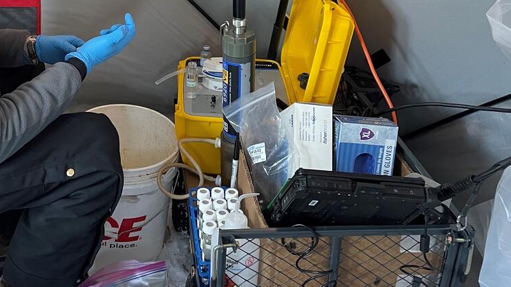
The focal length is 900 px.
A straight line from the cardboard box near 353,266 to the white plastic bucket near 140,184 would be 53 centimetres long.
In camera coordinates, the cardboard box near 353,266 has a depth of 173 centimetres.
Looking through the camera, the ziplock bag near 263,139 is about 200 centimetres away.
